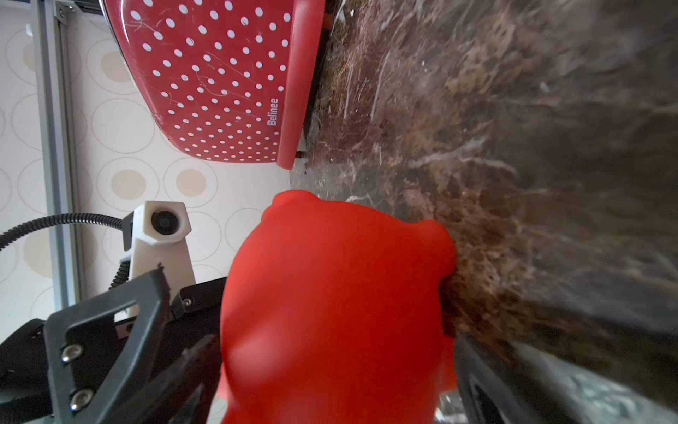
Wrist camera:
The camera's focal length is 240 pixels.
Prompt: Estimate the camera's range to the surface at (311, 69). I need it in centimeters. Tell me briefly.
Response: The estimated depth of the surface at (311, 69) from the camera is 25.1 centimeters.

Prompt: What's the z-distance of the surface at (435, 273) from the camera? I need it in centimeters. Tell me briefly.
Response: Seen from the camera, the surface at (435, 273) lies at a depth of 10.4 centimeters.

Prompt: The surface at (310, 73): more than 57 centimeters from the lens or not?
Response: no

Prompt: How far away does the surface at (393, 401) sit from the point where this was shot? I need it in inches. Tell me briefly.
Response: The z-distance from the camera to the surface at (393, 401) is 3.2 inches.

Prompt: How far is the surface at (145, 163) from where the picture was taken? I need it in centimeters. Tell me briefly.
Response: Seen from the camera, the surface at (145, 163) lies at a depth of 50.1 centimeters.

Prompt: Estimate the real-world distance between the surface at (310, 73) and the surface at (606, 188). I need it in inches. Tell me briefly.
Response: As the crow flies, the surface at (310, 73) to the surface at (606, 188) is 10.0 inches.

